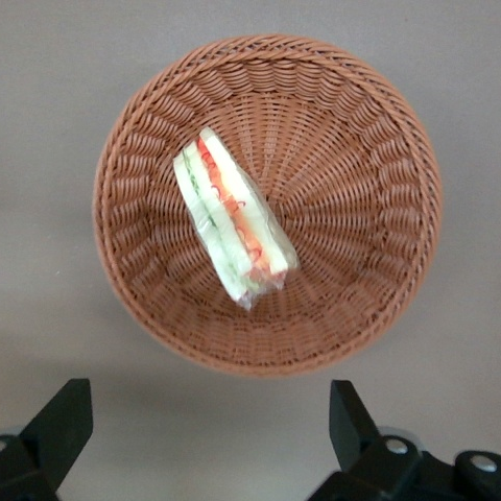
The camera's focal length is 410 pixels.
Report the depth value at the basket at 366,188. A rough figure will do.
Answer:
~37 cm
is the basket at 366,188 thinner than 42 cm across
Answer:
yep
